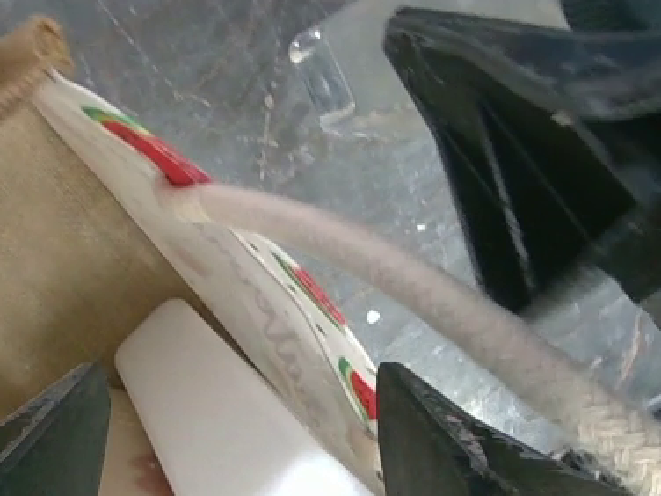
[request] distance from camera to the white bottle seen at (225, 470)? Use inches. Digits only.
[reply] 7.7
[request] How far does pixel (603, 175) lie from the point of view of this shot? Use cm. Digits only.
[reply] 12.0
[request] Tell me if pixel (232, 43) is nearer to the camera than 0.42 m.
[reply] Yes.
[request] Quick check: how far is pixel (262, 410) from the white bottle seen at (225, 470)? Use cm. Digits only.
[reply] 2.2
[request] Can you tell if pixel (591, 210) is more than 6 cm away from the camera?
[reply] Yes.
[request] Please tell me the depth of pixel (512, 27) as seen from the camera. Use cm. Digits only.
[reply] 13.5
